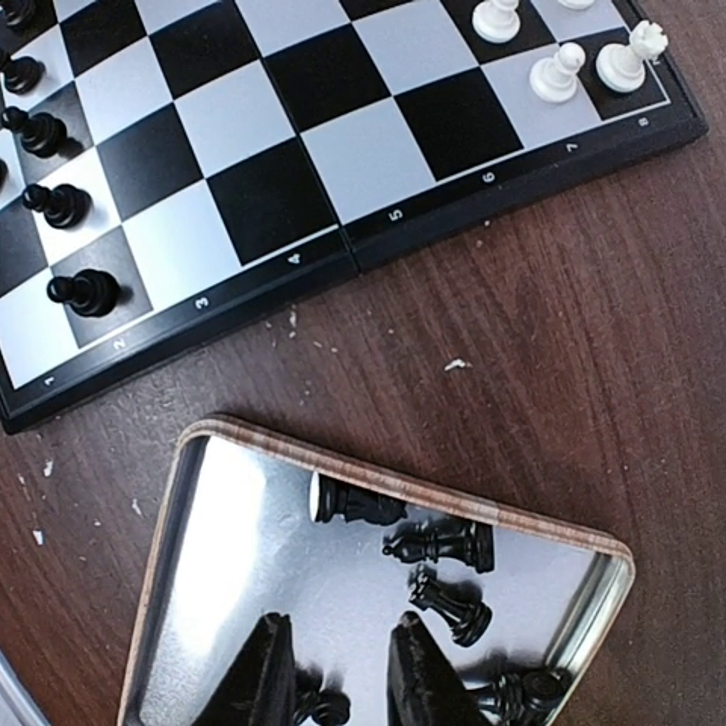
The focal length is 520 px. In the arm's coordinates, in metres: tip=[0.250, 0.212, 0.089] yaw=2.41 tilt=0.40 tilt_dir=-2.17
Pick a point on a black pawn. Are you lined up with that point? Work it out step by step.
Black pawn: at (466, 616)
Where the gripper would land: (350, 524)
Gap right in the picture ≈ 0.039 m
Gap up in the picture ≈ -0.035 m
Picture right, in the arm's axes = (cos(yaw), sin(yaw)) = (cos(2.41), sin(2.41)) = (-0.744, 0.668)
Picture up, in the arm's axes = (-sin(yaw), cos(yaw)) = (-0.668, -0.744)
Move = gap right · picture right + gap up · picture up = 0.039 · (-0.744, 0.668) + (-0.035) · (-0.668, -0.744) = (-0.006, 0.052) m
Goal = tip + move = (0.250, 0.212) + (-0.006, 0.052) = (0.244, 0.264) m
Length of the move = √((-0.006)² + 0.052²) = 0.052 m
Lined up (within 0.02 m)? 0.052 ≥ 0.02, so no
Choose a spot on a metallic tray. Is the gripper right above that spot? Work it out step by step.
Metallic tray: at (241, 552)
Where the gripper would land: (350, 524)
Gap right in the picture ≈ -0.039 m
Gap up in the picture ≈ -0.016 m
Picture right, in the arm's axes = (cos(yaw), sin(yaw)) = (cos(2.41), sin(2.41)) = (-0.744, 0.668)
Picture up, in the arm's axes = (-sin(yaw), cos(yaw)) = (-0.668, -0.744)
Move = gap right · picture right + gap up · picture up = -0.039 · (-0.744, 0.668) + (-0.016) · (-0.668, -0.744) = (0.040, -0.014) m
Goal = tip + move = (0.250, 0.212) + (0.040, -0.014) = (0.290, 0.198) m
Length of the move = √(0.040² + (-0.014)²) = 0.042 m
Lined up (within 0.02 m)? 0.042 ≥ 0.02, so no
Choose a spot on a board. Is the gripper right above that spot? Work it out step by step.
Board: at (265, 150)
Where the gripper would land: (350, 524)
Gap right in the picture ≈ -0.023 m
Gap up in the picture ≈ 0.119 m
Picture right, in the arm's axes = (cos(yaw), sin(yaw)) = (cos(2.41), sin(2.41)) = (-0.744, 0.668)
Picture up, in the arm's axes = (-sin(yaw), cos(yaw)) = (-0.668, -0.744)
Move = gap right · picture right + gap up · picture up = -0.023 · (-0.744, 0.668) + 0.119 · (-0.668, -0.744) = (-0.062, -0.104) m
Goal = tip + move = (0.250, 0.212) + (-0.062, -0.104) = (0.188, 0.108) m
Length of the move = √((-0.062)² + (-0.104)²) = 0.121 m
Lined up (within 0.02 m)? 0.121 ≥ 0.02, so no
